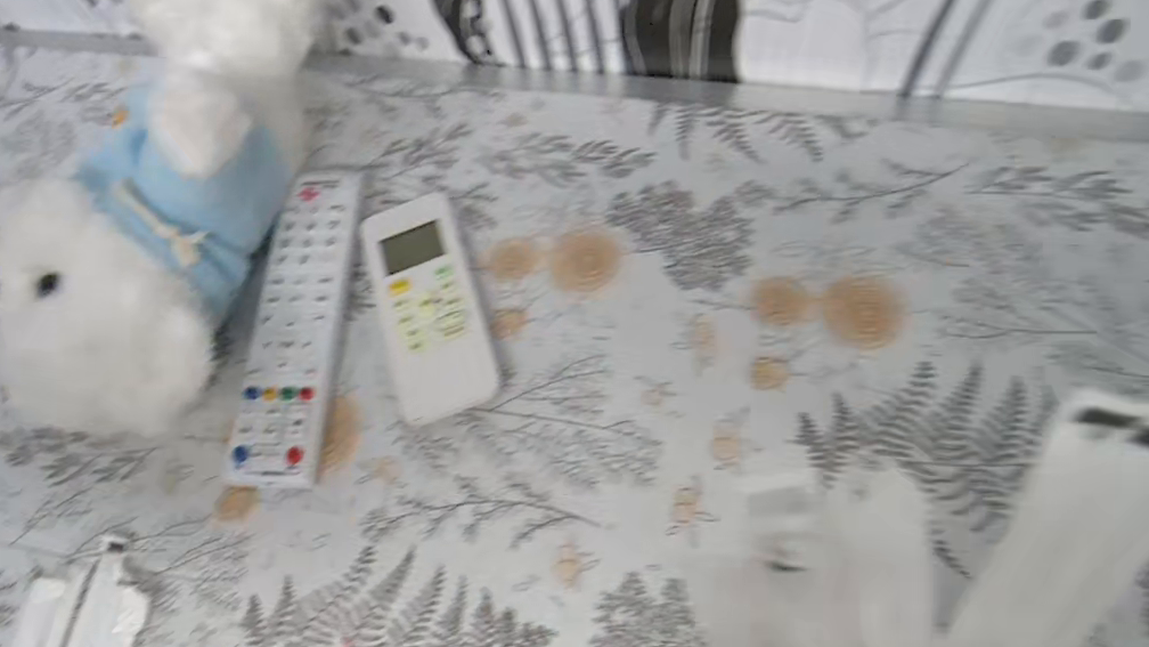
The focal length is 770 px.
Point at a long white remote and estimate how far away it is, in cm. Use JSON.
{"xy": [295, 333], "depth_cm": 41.9}
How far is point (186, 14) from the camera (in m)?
0.467
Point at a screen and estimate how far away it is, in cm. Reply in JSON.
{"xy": [414, 249], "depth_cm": 43.2}
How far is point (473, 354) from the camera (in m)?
0.398
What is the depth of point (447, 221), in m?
0.435
